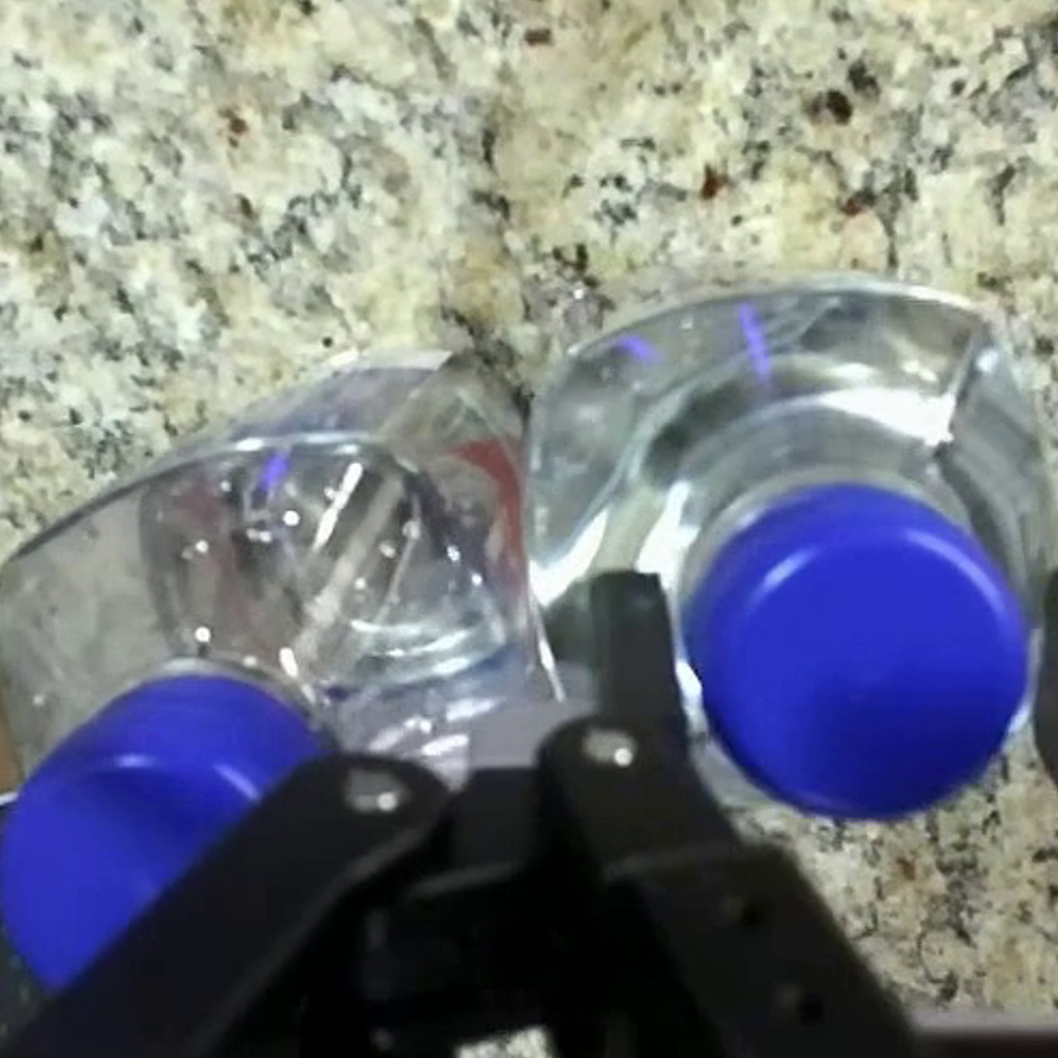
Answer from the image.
### Measure the width of the blue cap located at (857,640) from the image. Measure in centimetres. Number only.
2.9

### Estimate the distance that separates the blue cap located at (857,640) and the bottle located at (885,554). Measure in centimetres. Number only.
0.8

### What's the range from the camera to the bottle located at (885,554), in centimetres? Number only.
13.9

